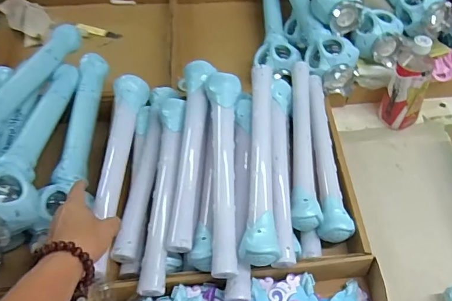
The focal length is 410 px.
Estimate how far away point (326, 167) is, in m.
0.650
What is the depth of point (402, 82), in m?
0.717
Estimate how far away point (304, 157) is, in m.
0.646
